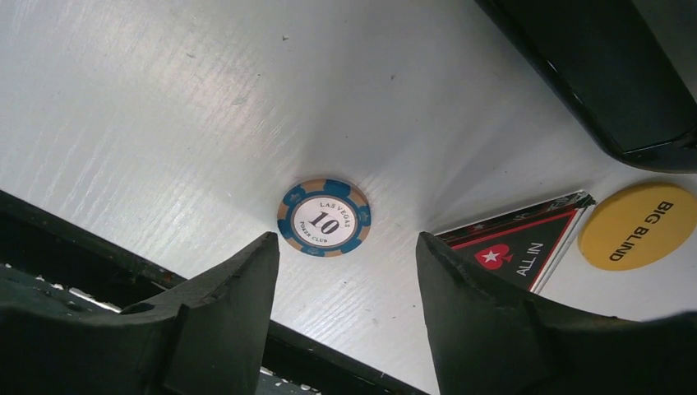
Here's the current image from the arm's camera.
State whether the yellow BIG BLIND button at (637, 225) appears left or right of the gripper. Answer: right
